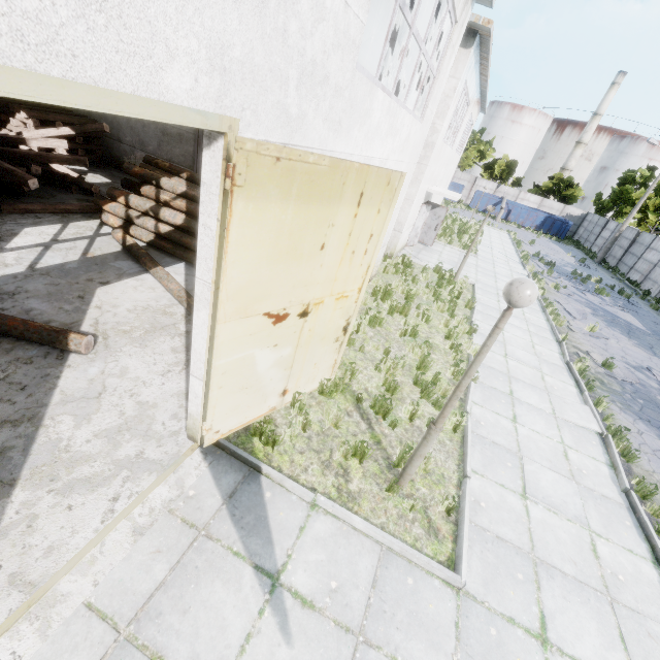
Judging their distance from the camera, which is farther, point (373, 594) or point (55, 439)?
point (55, 439)

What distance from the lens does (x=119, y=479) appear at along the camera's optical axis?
156 inches

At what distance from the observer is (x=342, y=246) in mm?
4398

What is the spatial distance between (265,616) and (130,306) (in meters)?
5.95

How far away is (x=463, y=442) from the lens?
616 cm

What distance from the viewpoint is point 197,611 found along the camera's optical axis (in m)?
3.22

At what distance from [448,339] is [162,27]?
9074 mm

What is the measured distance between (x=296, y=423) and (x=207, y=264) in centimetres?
323

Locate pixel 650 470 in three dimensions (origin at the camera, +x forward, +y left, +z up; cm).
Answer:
(695, -675, -297)

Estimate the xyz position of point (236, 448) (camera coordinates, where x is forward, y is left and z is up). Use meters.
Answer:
(4.66, 1.32, -1.67)

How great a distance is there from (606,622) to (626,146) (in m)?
87.2

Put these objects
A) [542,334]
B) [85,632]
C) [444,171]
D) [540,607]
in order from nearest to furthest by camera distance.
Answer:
[85,632] → [540,607] → [542,334] → [444,171]

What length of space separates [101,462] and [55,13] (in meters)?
4.29

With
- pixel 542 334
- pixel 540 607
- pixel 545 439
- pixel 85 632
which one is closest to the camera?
pixel 85 632

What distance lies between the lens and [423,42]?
6.33 metres

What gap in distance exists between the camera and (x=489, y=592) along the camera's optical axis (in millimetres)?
4074

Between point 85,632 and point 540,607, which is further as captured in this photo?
point 540,607

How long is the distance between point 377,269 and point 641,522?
369 inches

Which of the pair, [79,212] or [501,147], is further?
[501,147]

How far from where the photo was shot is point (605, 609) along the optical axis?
14.0 ft

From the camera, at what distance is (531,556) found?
4625 mm

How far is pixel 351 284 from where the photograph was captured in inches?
199

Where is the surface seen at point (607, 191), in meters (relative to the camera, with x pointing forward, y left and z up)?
(65.06, -54.79, 27.35)
